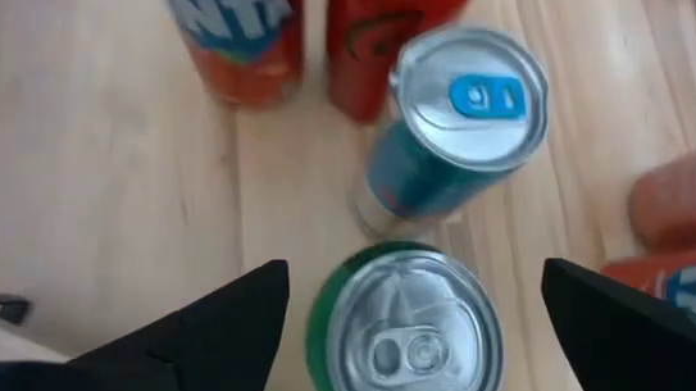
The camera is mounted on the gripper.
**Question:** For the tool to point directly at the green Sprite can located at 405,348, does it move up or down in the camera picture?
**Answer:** down

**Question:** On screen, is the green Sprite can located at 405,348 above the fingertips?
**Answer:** no

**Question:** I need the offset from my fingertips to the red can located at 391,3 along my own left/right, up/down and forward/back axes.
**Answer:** left: 7 millimeters / up: 72 millimeters / forward: 86 millimeters

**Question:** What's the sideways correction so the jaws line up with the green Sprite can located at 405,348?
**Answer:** left: 4 millimeters

